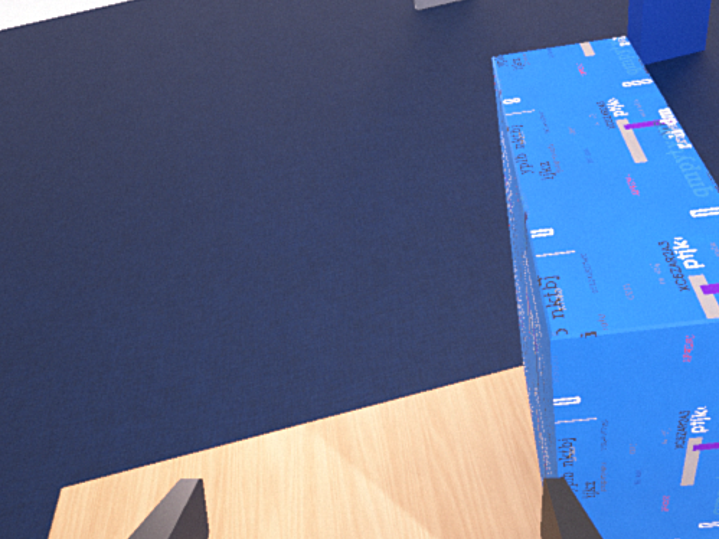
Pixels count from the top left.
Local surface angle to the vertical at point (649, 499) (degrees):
0
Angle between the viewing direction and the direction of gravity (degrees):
49
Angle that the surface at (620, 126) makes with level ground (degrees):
0
